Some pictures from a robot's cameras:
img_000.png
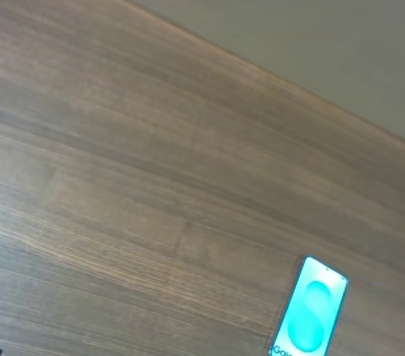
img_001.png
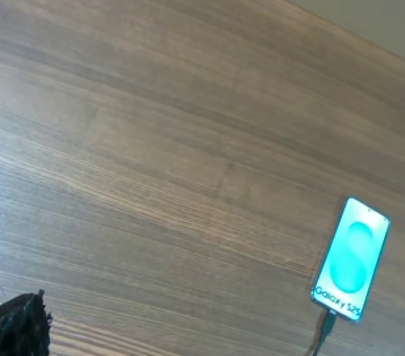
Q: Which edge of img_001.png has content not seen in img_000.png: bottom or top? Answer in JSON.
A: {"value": "bottom"}
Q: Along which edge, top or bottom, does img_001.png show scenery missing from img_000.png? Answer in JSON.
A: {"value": "bottom"}
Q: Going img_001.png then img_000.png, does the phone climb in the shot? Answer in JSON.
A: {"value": "no"}
